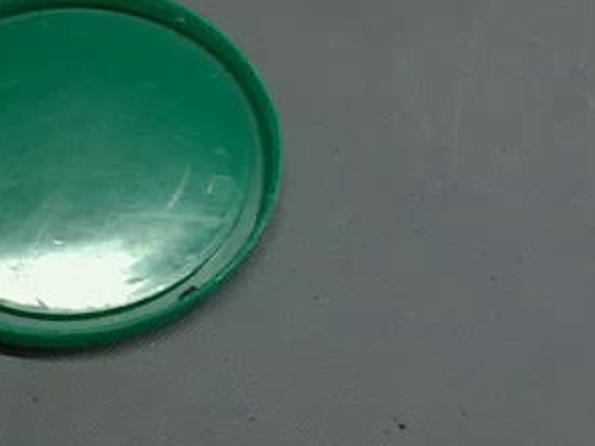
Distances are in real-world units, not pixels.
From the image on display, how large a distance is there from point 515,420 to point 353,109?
0.262 feet

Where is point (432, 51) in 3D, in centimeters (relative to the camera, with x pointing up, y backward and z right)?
(4.1, -29.3, 3.3)

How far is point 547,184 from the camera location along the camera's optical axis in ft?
0.906

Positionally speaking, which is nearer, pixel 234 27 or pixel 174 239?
pixel 174 239

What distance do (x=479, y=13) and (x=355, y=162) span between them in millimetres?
57

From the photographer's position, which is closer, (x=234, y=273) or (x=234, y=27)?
(x=234, y=273)

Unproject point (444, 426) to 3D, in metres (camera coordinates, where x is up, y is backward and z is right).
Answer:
(-0.040, -0.243, 0.029)

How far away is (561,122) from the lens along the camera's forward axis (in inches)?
11.27

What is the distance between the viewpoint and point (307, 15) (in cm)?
29.3

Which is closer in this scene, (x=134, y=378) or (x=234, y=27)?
(x=134, y=378)

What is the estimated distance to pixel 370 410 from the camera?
0.243 metres

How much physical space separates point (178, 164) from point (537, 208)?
0.080 metres

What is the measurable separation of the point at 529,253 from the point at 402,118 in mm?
43

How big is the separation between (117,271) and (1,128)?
4.3 centimetres

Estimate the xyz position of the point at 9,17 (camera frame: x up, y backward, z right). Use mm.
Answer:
(47, -278, -65)

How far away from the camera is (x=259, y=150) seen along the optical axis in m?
0.267

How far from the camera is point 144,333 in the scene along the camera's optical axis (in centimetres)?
24.5

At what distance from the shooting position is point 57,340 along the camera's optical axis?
9.37 inches

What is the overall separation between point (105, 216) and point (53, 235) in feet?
0.037

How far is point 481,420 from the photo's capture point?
0.245 meters

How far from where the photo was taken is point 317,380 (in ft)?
0.803
